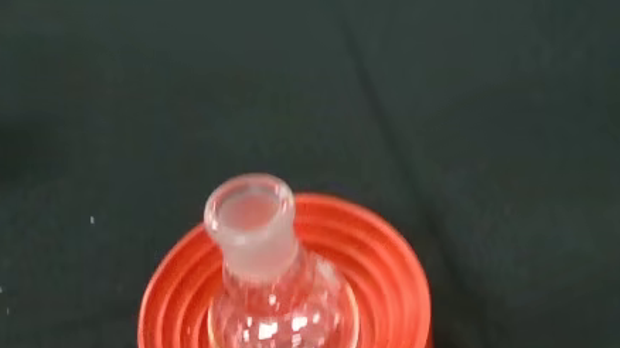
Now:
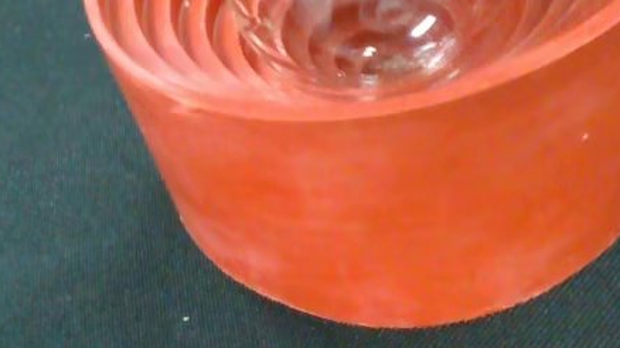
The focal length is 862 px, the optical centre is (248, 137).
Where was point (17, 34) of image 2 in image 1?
[74, 279]
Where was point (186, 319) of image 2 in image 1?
out of view
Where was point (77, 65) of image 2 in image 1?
[114, 310]
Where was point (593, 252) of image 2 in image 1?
out of view
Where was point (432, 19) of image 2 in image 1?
out of view
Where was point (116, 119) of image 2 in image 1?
out of view
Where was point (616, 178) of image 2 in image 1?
out of view
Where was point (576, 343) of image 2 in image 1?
out of view
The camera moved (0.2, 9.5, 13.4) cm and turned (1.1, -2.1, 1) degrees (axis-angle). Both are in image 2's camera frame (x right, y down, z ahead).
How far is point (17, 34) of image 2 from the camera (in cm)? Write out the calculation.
In image 1: (74, 279)
Lens distortion: small
Corrected for the turn = (74, 279) rotated by (-1.1, 2.1, -1) degrees = (109, 298)
Disparity in y = 298 - 34 = 264 px
Pixels from centre = 298 - 137 = 161 px
Depth = (focal length · move down - pixels from centre · move ahead) / disparity = (862 · 9.5 - 161 · 13.4) / 264 = (8189 - 2157.4) / 264 = 6031.6 / 264 = 22.8 cm
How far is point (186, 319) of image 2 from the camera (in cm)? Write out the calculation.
In image 1: out of view, so can't triangulate
Estimated depth ≈ 15.2 cm
